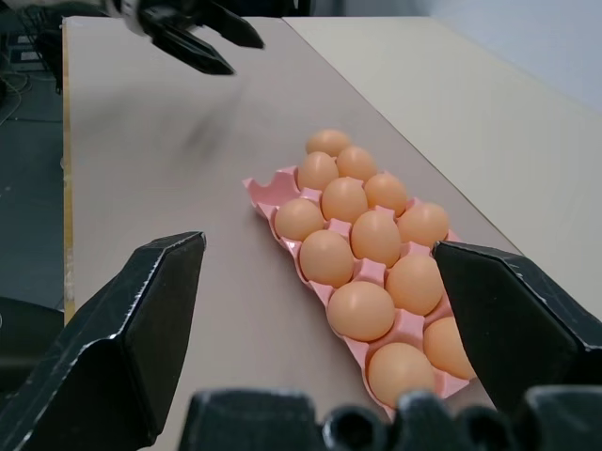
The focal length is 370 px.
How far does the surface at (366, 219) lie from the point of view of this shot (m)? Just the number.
0.295
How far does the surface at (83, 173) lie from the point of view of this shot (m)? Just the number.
0.369
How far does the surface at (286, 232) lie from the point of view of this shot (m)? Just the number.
0.289
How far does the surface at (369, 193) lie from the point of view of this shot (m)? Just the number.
0.333
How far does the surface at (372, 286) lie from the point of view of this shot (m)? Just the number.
0.252
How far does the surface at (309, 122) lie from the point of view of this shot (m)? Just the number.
0.482
